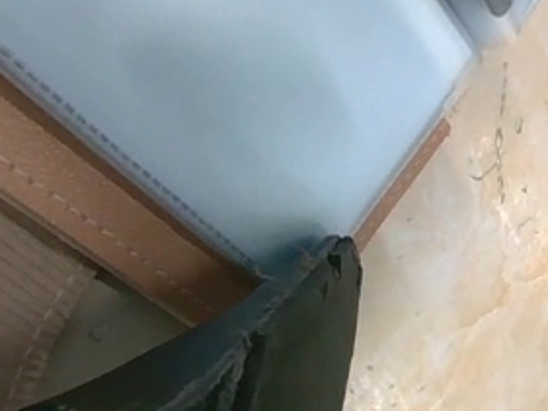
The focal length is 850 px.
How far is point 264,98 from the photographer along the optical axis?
0.449 feet

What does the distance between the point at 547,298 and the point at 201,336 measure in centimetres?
12.7

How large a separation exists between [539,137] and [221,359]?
0.408ft

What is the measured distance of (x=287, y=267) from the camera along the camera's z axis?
13.3 cm

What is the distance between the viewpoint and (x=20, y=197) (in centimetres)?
12.1

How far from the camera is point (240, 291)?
142 millimetres

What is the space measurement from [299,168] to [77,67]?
40mm

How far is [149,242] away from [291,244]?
2.5 centimetres

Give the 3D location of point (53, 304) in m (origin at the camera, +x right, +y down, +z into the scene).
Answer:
(-0.029, 0.013, 0.130)

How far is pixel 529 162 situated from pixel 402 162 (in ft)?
0.154

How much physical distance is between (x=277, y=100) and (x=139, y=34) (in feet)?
0.082

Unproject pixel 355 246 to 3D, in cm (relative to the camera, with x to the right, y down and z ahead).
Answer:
(1.5, 0.8, 15.9)

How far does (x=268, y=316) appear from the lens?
0.109m

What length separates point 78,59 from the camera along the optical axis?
11.9 centimetres

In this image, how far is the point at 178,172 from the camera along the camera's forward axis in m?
0.130

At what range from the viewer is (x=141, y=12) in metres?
0.123

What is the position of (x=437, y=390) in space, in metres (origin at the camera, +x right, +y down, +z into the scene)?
(0.036, 0.041, 0.185)

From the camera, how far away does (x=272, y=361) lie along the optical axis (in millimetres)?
101
